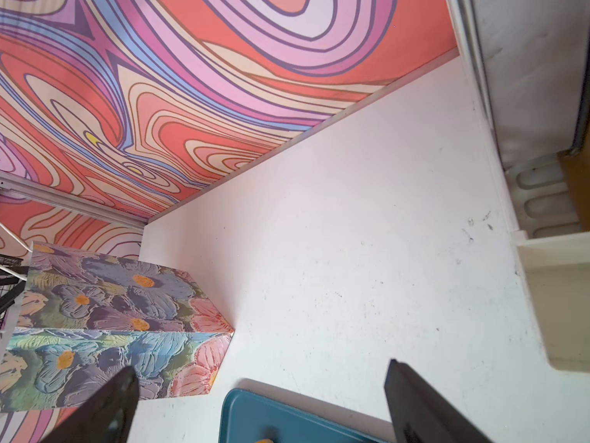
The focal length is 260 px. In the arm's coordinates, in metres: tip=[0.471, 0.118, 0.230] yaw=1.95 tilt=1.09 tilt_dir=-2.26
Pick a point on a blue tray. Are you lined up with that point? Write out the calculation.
Blue tray: at (311, 441)
Where the gripper would land if lowered straight down: (423, 370)
Gap right in the image ≈ -0.127 m
Gap up in the image ≈ -0.069 m
Image right, in the arm's axes = (cos(yaw), sin(yaw)) = (cos(1.95), sin(1.95)) = (-0.370, 0.929)
Image up, in the arm's axes = (-sin(yaw), cos(yaw)) = (-0.929, -0.370)
Move = gap right × image right + gap up × image up = -0.127 × (-0.370, 0.929) + (-0.069) × (-0.929, -0.370) = (0.111, -0.092) m
Target = tip + move = (0.471, 0.118) + (0.111, -0.092) = (0.582, 0.026) m
Distance to move = √(0.111² + (-0.092)²) = 0.144 m
Lined up (within 0.02 m)? 0.144 ≥ 0.02, so no
